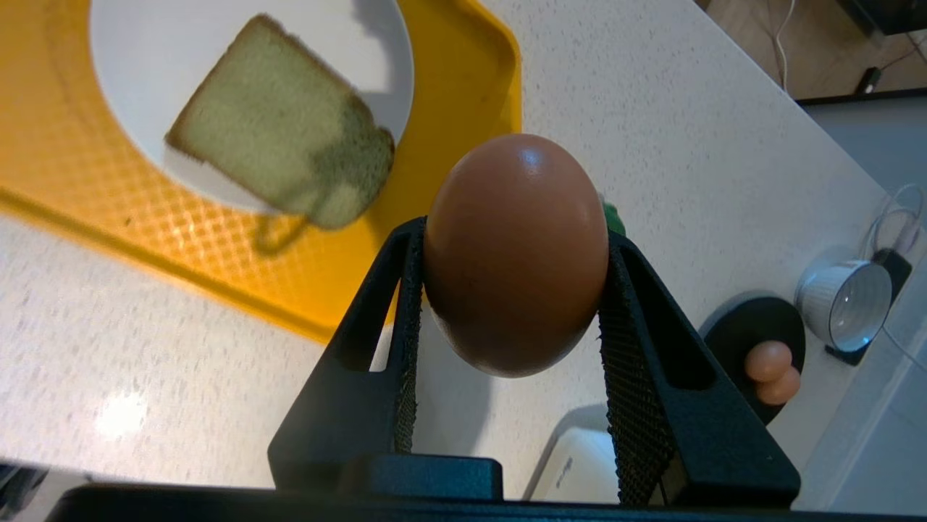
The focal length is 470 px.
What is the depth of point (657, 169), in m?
0.474
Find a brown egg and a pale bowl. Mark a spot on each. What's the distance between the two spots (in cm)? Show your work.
Brown egg: at (516, 254), depth ≈ 9.7 cm
Pale bowl: at (848, 304), depth ≈ 60.1 cm
Difference across the image ≈ 49.9 cm
Depth difference = 60.1 − 9.7 = 50.4 cm
Straight-line distance = √(difference across the image² + depth difference²) = √(49.9² + 50.4²) = 70.9 cm
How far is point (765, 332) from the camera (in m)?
0.599
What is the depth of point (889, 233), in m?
0.658
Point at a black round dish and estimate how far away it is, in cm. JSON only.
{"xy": [752, 333], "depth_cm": 59.0}
